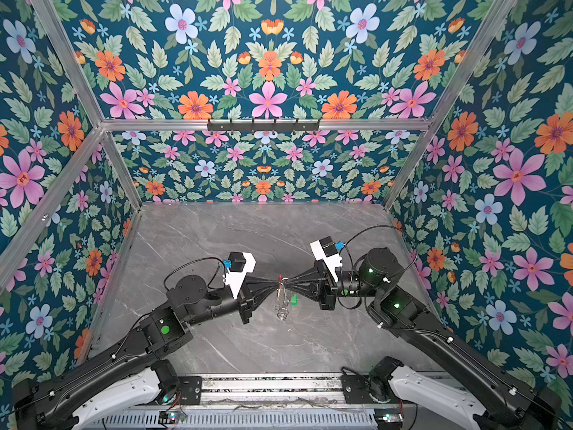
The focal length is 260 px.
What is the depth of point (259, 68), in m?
0.815
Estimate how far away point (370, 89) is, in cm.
86.6
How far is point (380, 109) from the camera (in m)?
0.923
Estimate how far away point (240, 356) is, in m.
0.822
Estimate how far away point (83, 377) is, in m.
0.434
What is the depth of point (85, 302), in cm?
90.3
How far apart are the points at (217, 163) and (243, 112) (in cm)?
24.8
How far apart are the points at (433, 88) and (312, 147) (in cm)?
42.6
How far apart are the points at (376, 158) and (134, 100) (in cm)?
95.3
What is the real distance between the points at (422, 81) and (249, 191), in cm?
73.8
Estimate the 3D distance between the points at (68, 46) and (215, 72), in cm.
42.5
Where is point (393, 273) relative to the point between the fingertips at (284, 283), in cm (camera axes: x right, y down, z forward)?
18.9, -4.0, -9.9
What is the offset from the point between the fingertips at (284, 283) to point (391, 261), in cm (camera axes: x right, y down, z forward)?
19.5, -5.9, -8.0
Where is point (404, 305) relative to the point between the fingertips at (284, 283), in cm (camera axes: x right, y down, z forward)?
23.0, 3.0, -6.4
